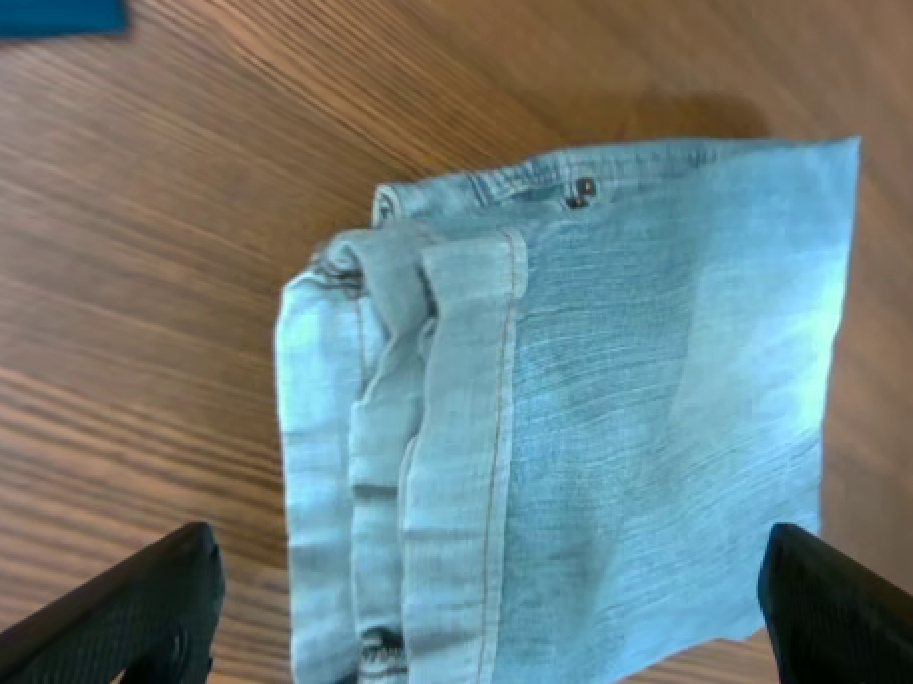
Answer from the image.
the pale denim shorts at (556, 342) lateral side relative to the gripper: Right
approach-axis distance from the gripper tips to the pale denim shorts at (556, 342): 5.1 inches
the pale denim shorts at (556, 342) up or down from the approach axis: Down
